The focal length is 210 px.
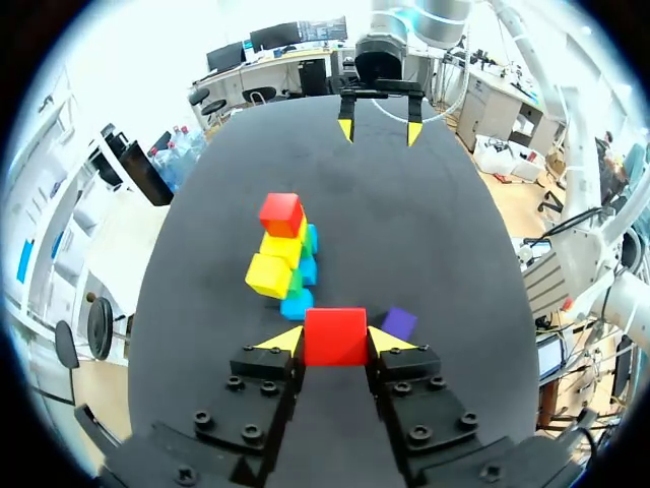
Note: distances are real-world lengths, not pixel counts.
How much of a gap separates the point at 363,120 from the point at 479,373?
575mm

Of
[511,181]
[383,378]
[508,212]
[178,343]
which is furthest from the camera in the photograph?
[511,181]

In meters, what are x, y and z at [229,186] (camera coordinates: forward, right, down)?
(0.386, -0.216, -0.127)

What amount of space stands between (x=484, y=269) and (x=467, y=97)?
2.076 metres

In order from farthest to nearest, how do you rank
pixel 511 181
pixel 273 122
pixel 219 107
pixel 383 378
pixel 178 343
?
1. pixel 219 107
2. pixel 511 181
3. pixel 273 122
4. pixel 178 343
5. pixel 383 378

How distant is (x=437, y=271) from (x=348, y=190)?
0.631 feet

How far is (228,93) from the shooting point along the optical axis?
2.301 m

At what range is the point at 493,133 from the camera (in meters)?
1.329

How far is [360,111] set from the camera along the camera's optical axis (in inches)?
19.85

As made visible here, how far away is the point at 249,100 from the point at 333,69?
1037 millimetres

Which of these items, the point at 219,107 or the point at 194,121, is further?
the point at 194,121

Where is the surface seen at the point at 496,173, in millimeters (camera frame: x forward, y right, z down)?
(1428, 1446, -676)

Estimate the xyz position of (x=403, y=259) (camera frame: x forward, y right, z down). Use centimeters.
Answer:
(28.0, 9.3, 1.5)

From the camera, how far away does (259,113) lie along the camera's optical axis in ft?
1.851

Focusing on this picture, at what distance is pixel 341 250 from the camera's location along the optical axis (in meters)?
0.293

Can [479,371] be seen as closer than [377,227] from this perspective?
Yes

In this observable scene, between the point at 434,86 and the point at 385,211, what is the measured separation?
263.3 centimetres

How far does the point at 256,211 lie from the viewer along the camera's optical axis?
342 mm

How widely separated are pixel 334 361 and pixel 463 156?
0.497 metres

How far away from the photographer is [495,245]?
0.277 metres

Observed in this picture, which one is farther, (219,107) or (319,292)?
(219,107)

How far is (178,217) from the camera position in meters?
0.361

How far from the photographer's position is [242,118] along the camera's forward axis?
0.564 m
